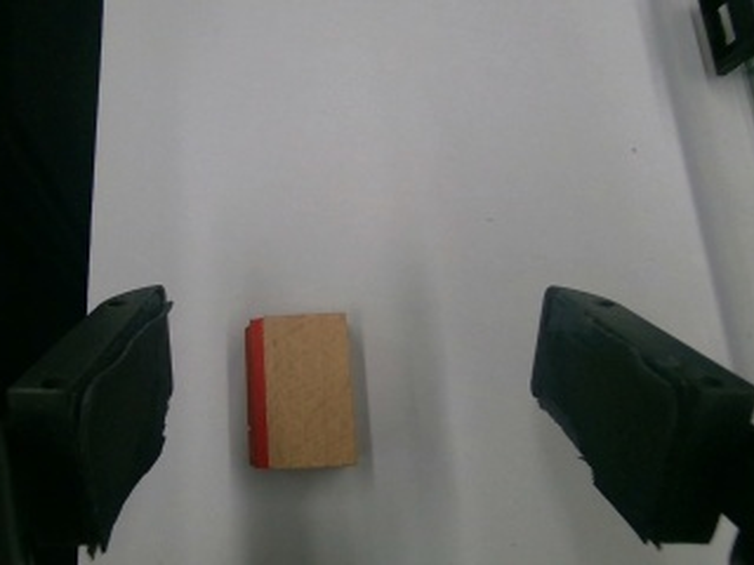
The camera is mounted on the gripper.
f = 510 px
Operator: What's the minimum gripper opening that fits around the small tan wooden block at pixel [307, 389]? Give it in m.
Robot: Roughly 0.026 m.
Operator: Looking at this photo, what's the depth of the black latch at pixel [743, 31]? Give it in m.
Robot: 0.134 m from the camera.
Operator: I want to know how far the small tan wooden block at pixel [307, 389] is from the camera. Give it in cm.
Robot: About 12.0 cm.
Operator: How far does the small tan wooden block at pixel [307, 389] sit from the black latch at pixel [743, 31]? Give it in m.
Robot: That's roughly 0.147 m.
